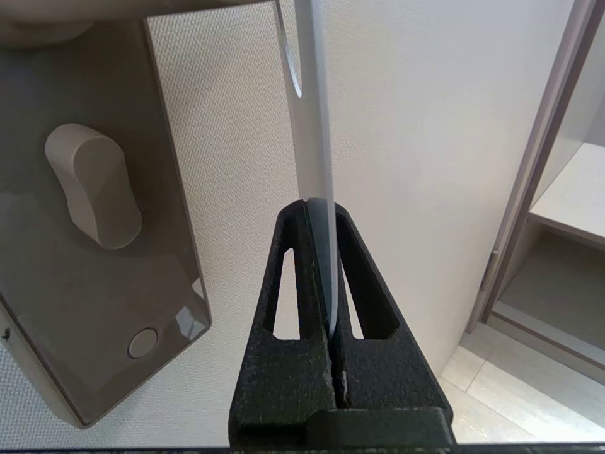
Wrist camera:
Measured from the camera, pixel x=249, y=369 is 8cm away.
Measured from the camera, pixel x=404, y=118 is 37cm away.
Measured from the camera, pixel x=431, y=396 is 7cm away.
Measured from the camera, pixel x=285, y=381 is 7cm away.
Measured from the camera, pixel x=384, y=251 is 46cm away.
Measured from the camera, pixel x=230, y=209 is 23cm away.
